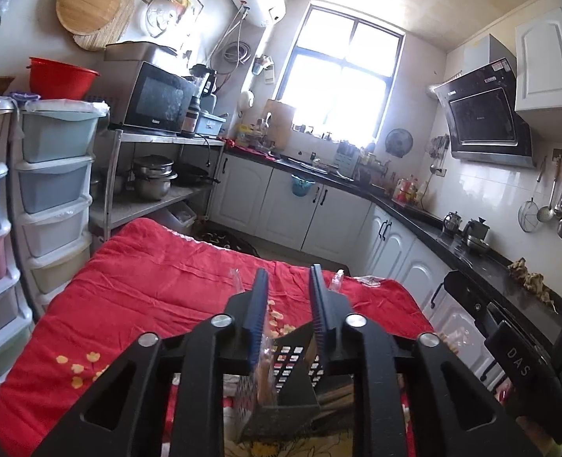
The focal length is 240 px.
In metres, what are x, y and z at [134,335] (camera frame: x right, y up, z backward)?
(-0.208, -0.154, -0.273)

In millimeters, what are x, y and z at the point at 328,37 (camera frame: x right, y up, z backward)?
(509, 2072, -1995)

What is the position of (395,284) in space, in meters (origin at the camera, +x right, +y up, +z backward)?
(0.340, -0.170, -0.654)

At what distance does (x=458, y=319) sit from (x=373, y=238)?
1.043 meters

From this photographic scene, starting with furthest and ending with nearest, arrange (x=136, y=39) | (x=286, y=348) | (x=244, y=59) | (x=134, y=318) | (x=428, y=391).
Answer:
(x=244, y=59) → (x=136, y=39) → (x=134, y=318) → (x=286, y=348) → (x=428, y=391)

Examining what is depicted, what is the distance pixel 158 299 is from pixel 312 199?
5.225 feet

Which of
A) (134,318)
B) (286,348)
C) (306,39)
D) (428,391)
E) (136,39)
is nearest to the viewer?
(428,391)

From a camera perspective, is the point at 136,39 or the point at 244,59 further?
the point at 244,59

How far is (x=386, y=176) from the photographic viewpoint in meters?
2.164

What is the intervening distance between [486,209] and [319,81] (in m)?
1.969

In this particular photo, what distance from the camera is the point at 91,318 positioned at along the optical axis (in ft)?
0.842

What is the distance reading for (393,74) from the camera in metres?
2.015

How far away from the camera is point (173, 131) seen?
1.006m

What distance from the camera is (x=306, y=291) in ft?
1.744

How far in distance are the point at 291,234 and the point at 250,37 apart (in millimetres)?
1840

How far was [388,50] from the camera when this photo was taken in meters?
1.949

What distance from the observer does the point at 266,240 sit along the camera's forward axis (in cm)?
202.2

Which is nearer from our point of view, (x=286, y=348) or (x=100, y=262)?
(x=286, y=348)

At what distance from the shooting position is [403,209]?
136.8 centimetres

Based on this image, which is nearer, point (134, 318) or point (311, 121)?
point (134, 318)

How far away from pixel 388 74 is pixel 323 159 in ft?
4.103

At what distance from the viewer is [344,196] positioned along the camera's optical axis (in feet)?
5.972

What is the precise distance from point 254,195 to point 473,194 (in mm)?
1661
